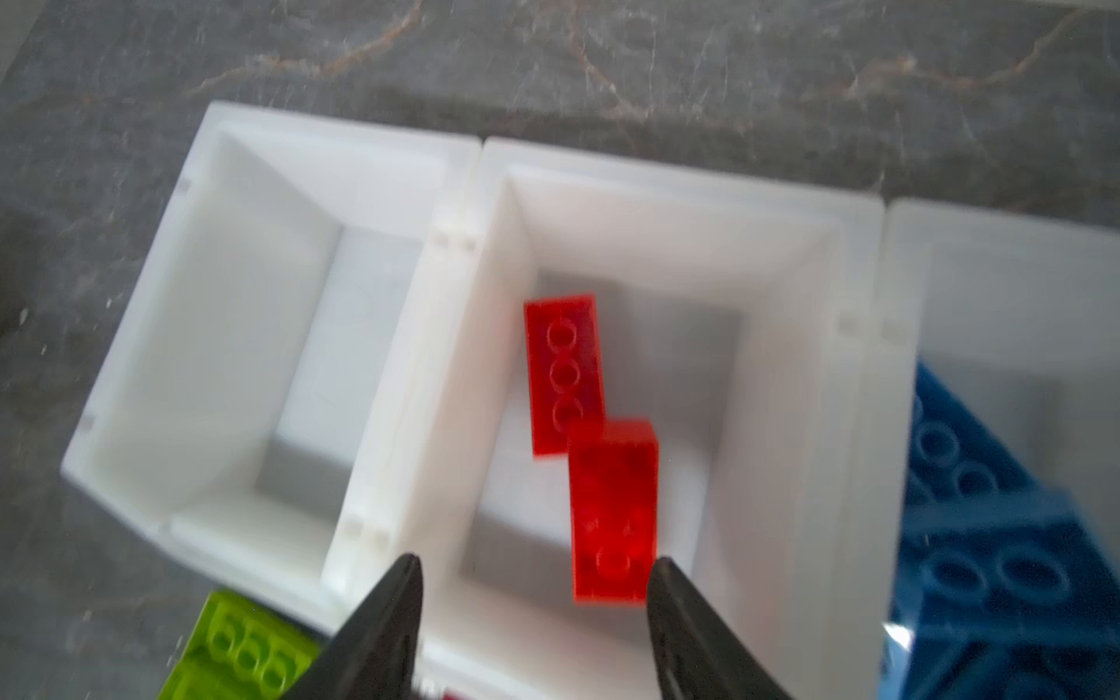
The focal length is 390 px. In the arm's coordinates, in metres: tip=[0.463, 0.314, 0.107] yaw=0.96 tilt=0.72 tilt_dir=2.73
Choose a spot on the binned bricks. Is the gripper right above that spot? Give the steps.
Binned bricks: pixel (611, 515)
Where the gripper would land: (567, 516)
Offset right in the picture ≈ 0.019 m
Offset up in the picture ≈ 0.006 m
Picture right, in the arm's axes = (cos(yaw), sin(yaw)) = (cos(0.96), sin(0.96)) = (0.574, 0.819)
Picture up, in the arm's axes = (-sin(yaw), cos(yaw)) = (-0.819, 0.574)
Move = offset right × picture right + offset up × picture up = 0.019 × (0.574, 0.819) + 0.006 × (-0.819, 0.574) = (0.006, 0.019) m
Target = tip + move = (0.463, 0.314) + (0.006, 0.019) = (0.469, 0.333) m
Distance to move = √(0.006² + 0.019²) = 0.01992 m
Lined up (within 0.02 m)? 0.01992 < 0.02, so yes
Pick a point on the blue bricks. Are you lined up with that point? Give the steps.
Blue bricks: pixel (982, 576)
Where the gripper would land: (567, 516)
Offset right in the picture ≈ 0.126 m
Offset up in the picture ≈ -0.008 m
Picture right, in the arm's axes = (cos(yaw), sin(yaw)) = (cos(0.96), sin(0.96)) = (0.574, 0.819)
Picture up, in the arm's axes = (-sin(yaw), cos(yaw)) = (-0.819, 0.574)
Move = offset right × picture right + offset up × picture up = 0.126 × (0.574, 0.819) + (-0.008) × (-0.819, 0.574) = (0.079, 0.099) m
Target = tip + move = (0.463, 0.314) + (0.079, 0.099) = (0.542, 0.413) m
Distance to move = √(0.079² + 0.099²) = 0.127 m
Lined up (within 0.02 m)? 0.127 ≥ 0.02, so no
